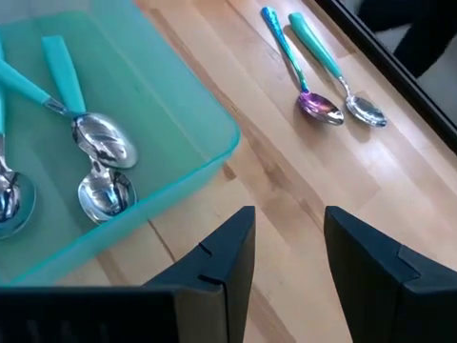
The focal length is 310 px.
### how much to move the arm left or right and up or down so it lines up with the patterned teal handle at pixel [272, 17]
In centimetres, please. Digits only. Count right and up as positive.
[-0.5, 10.3]

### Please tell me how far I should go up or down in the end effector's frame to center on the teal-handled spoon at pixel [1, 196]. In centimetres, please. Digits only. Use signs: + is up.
-3.2

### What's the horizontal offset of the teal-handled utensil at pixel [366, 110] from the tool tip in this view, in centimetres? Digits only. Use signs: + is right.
10.5

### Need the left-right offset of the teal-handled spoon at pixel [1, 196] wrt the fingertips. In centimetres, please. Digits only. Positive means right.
-18.9

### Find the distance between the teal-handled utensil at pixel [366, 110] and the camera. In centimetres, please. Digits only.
36.6

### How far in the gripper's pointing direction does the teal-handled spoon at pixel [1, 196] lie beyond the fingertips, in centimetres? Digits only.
9.0

